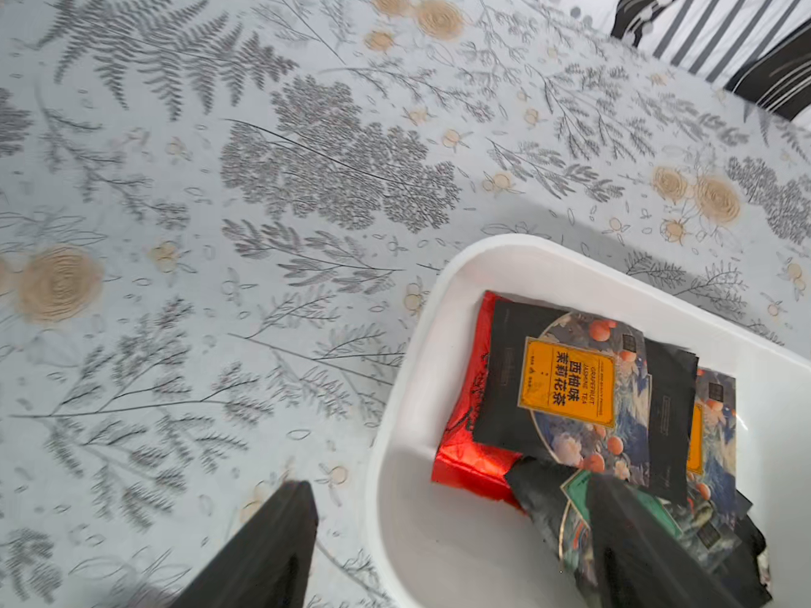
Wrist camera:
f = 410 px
Question: How far is the red sachet from the end of the gripper fingers? Tell me briefly.
Answer: 136 mm.

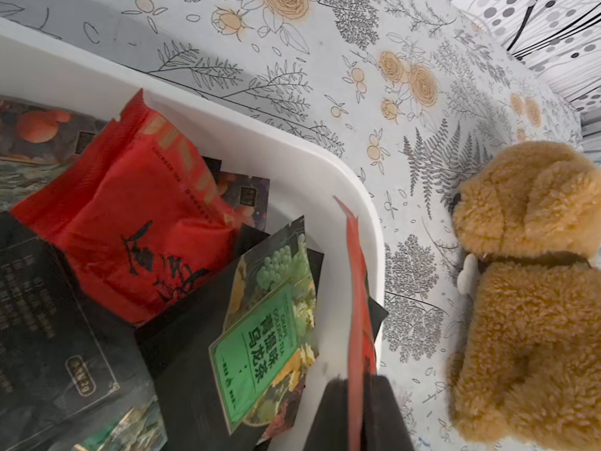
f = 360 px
Question: How far is the red tea bag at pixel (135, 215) from the end of the gripper fingers? Tell me briefly.
Answer: 85 mm.

